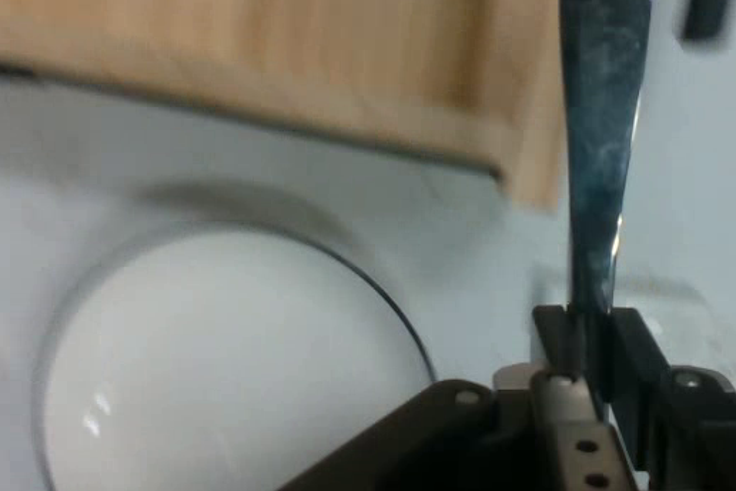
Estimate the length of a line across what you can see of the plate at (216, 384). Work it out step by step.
True span ≈ 16.1 cm
Edge pixels: (53, 489), (348, 270)
Apparent span = sqrt((348 - 53)^2 + (489 - 270)^2) = 367 px
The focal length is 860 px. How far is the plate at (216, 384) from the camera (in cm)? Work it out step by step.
Distance = focal length * true span / apparent span = 860 * 16.1 / 367 = 37.7 cm
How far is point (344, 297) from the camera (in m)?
0.388
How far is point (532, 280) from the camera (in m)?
0.386
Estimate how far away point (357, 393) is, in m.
0.393
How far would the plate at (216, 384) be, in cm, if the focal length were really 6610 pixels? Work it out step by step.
Distance = focal length * true span / apparent span = 6610 * 16.1 / 367 = 290.0 cm
